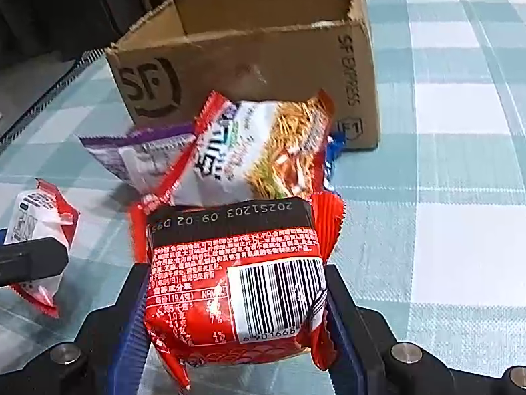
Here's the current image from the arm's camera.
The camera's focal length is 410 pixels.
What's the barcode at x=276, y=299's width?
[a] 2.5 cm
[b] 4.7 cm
[a] 2.5 cm

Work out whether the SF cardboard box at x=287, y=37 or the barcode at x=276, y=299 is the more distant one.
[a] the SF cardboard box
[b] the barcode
[a] the SF cardboard box

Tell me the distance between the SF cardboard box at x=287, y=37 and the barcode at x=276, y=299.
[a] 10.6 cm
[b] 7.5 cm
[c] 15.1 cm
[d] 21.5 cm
[d] 21.5 cm

